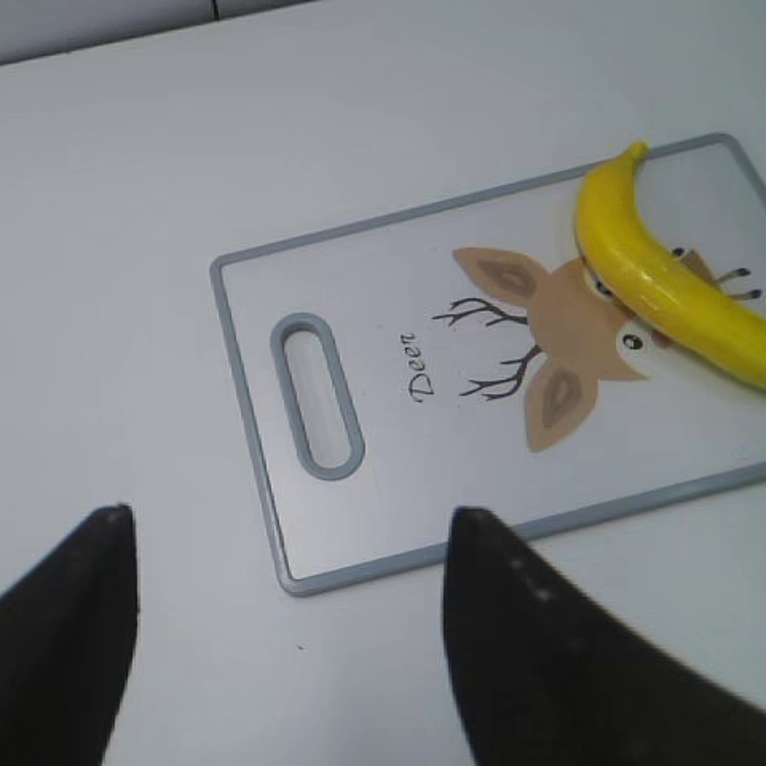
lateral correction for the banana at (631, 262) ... right
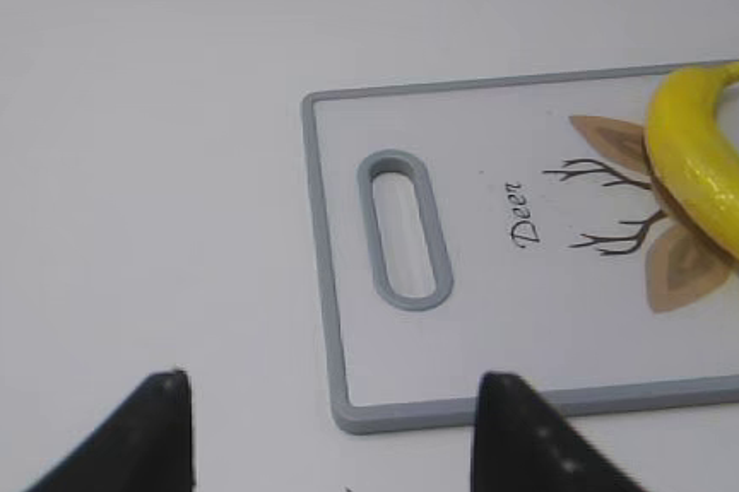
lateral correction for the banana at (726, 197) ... right
